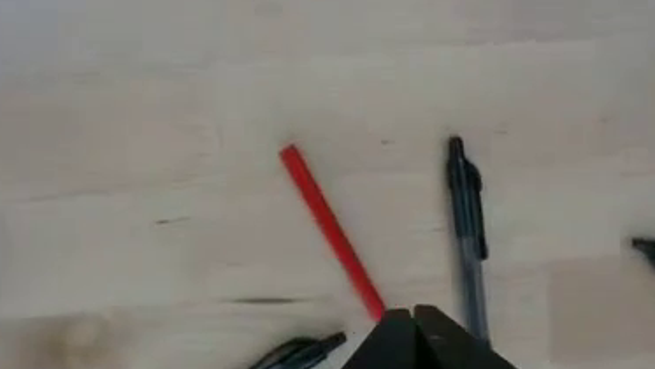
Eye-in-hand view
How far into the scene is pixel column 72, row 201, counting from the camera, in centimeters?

That's 22.8 centimeters.

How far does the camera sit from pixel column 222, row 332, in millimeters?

I'd estimate 237 millimeters.

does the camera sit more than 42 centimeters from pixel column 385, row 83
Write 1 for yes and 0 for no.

0

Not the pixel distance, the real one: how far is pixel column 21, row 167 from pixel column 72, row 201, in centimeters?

About 2.3 centimeters.

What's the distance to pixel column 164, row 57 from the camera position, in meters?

It's roughly 0.226 meters from the lens.

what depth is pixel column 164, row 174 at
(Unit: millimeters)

I'd estimate 229 millimeters.

